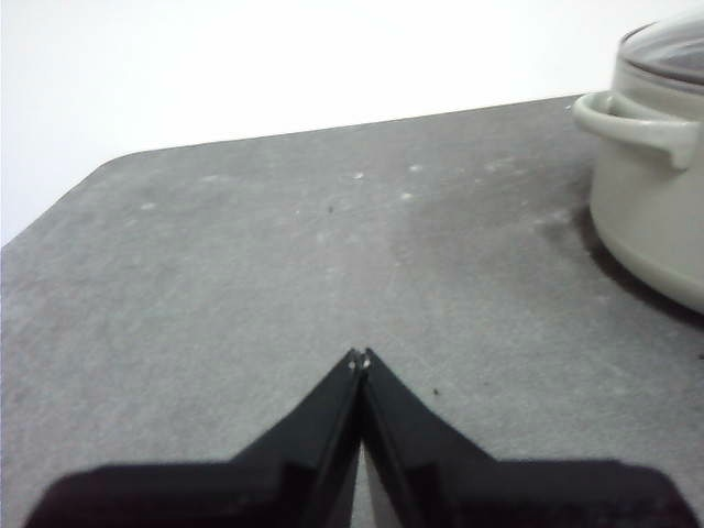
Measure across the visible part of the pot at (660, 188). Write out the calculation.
Physical size ≈ 16.6 cm
Opposite edges: (637, 29), (637, 277)
Size in pixels = 277 - 29 = 248 px
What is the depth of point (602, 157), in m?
0.333
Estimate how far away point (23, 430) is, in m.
0.295
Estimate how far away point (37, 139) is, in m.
0.739
